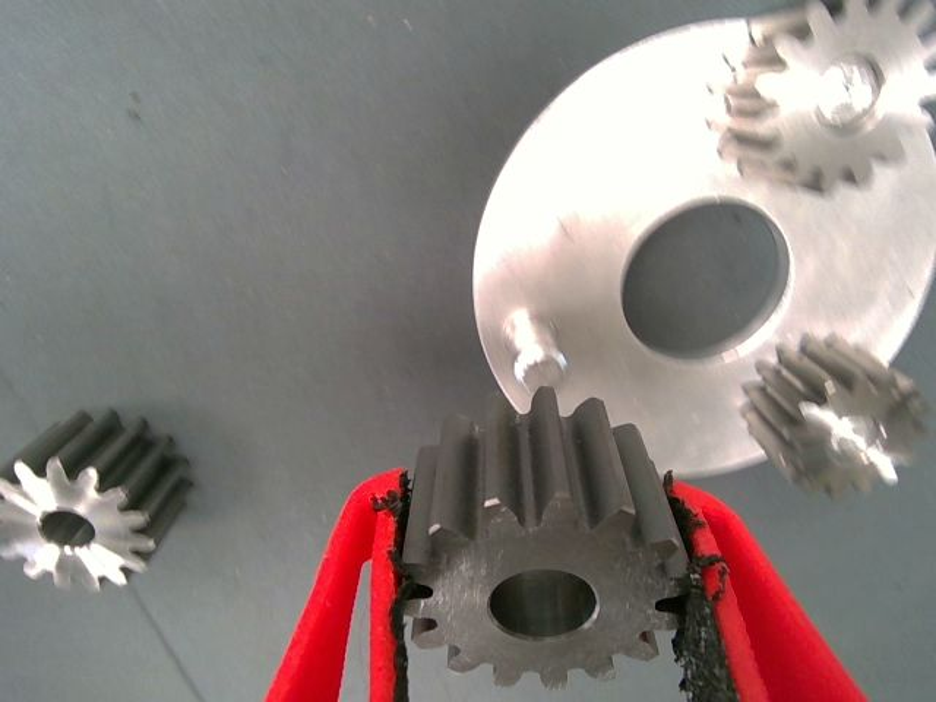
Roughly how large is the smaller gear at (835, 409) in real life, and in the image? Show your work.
Actual size ≈ 4.2 cm
Opposite edges: (792, 480), (869, 354)
Size in the image = √((869 − 792)² + (480 − 354)²) = 148 px
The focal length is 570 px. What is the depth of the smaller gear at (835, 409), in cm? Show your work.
Distance = focal length × actual size ÷ size in the image = 570 × 4.2 ÷ 148 = 16.2 cm
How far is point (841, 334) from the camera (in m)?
0.177
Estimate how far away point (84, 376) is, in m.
0.183
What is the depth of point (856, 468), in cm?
16.4
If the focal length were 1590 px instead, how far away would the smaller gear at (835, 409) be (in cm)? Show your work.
Distance = focal length × actual size ÷ size in the image = 1590 × 4.2 ÷ 148 = 45.1 cm
